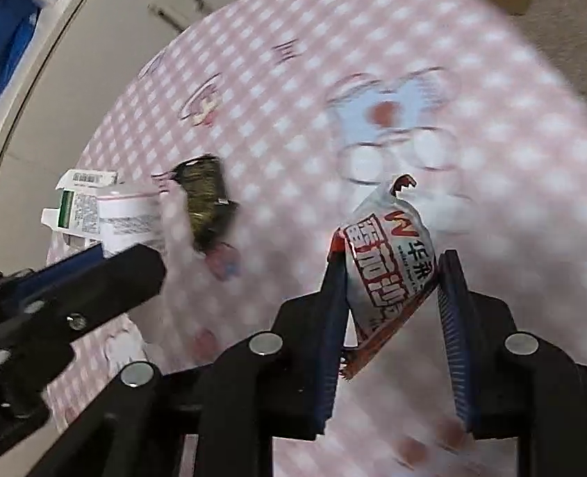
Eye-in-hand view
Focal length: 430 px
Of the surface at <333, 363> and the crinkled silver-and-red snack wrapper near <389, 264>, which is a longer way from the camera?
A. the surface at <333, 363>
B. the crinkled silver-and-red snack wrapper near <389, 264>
B
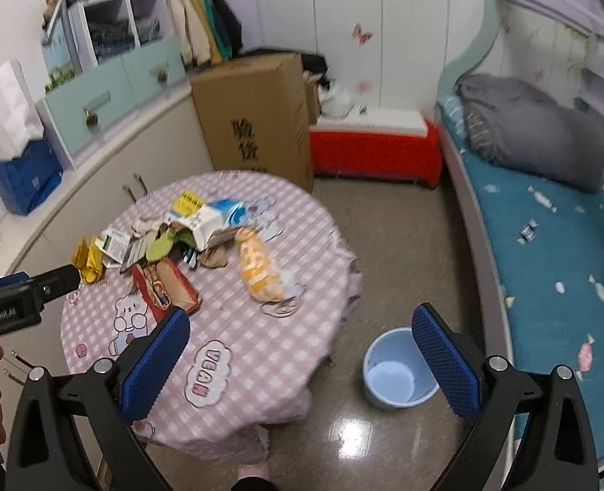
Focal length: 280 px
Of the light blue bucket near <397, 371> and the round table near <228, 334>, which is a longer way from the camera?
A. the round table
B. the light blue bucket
B
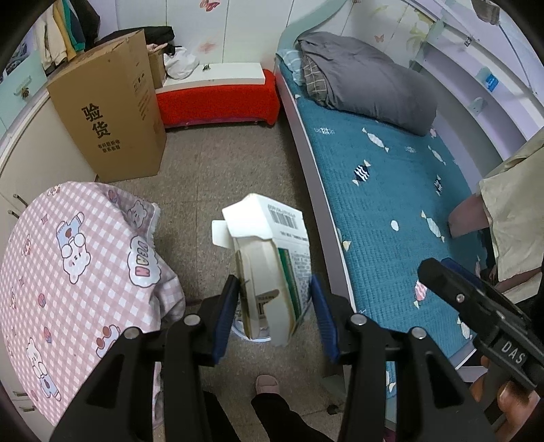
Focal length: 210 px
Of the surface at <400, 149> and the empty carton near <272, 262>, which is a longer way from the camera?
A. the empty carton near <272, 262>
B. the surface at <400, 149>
B
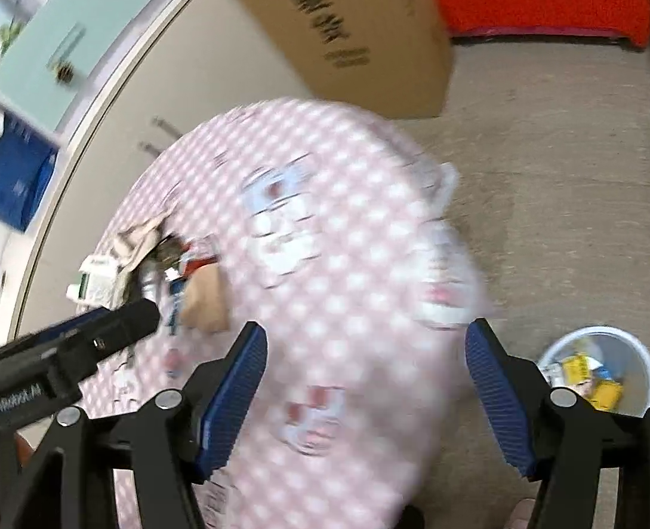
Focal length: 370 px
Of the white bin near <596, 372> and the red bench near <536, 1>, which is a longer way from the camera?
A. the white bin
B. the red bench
B
